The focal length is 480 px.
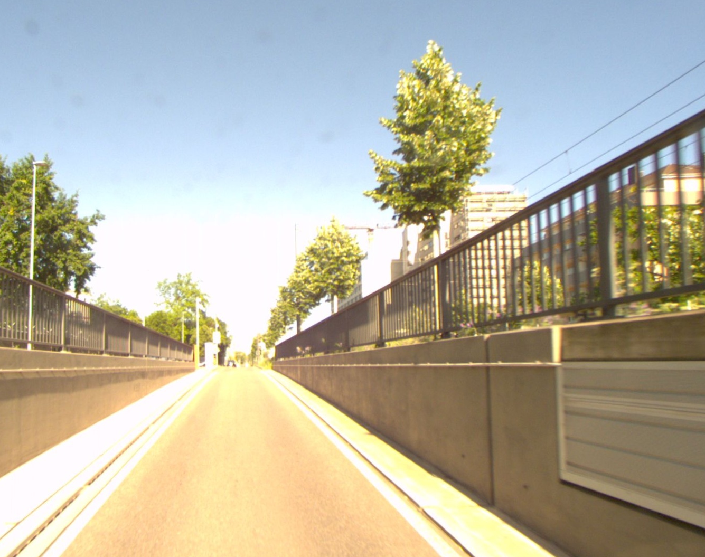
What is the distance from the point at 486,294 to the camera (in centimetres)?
508

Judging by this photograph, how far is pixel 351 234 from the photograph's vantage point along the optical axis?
19.5m

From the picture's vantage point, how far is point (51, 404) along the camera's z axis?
19.5 ft

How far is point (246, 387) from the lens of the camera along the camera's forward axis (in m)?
16.6

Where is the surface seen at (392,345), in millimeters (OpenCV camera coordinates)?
(548, 1067, 7908)

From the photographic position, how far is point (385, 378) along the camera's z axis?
7.24 metres

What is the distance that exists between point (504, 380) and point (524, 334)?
479 mm

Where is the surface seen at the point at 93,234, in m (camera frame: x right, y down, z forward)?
(-19.60, -3.61, 33.71)

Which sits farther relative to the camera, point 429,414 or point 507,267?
point 429,414

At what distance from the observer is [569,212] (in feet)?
12.9

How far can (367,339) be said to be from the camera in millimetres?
9129

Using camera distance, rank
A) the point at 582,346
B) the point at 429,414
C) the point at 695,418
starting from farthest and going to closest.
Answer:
the point at 429,414 → the point at 582,346 → the point at 695,418

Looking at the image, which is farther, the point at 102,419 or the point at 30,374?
the point at 102,419

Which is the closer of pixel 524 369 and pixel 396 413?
pixel 524 369

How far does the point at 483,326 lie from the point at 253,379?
1659 cm

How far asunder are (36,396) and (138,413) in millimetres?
4924

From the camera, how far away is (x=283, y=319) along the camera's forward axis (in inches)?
1499

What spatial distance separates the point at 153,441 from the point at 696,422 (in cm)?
701

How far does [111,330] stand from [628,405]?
9.92 metres

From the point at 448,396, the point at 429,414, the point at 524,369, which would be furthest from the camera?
the point at 429,414

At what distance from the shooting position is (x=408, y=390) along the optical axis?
249 inches

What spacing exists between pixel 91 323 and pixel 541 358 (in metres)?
8.03

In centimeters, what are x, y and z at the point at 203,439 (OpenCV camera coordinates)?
(-253, 271, 758)
